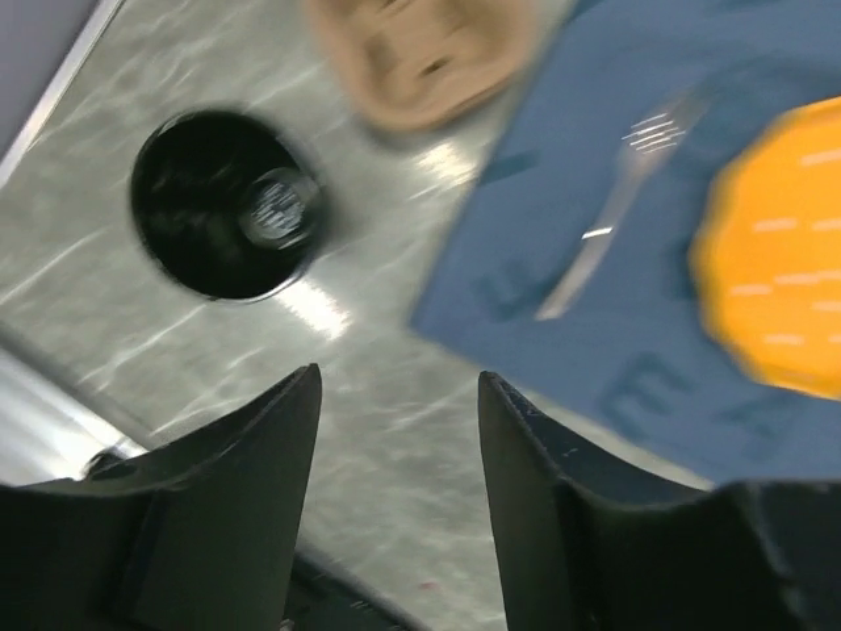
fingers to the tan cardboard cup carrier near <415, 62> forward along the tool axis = 22.3 cm
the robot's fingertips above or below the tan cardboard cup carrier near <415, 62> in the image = below
